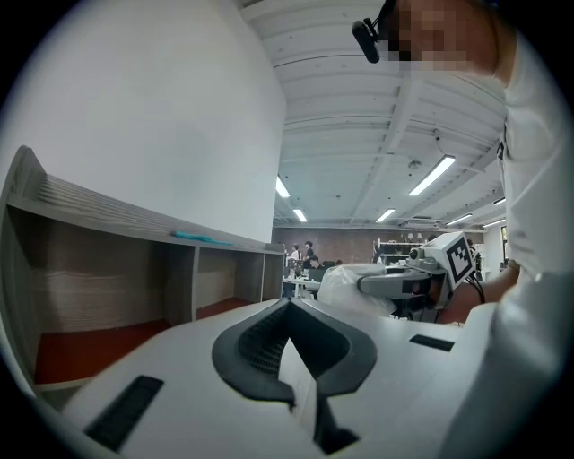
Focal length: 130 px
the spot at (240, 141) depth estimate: 0.6 meters
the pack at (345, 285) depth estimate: 0.2 meters
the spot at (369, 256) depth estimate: 4.4 meters
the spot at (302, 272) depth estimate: 3.1 meters
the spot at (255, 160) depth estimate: 0.7 meters
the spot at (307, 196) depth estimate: 3.8 meters
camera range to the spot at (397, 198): 3.1 meters
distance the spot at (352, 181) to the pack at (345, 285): 3.2 meters
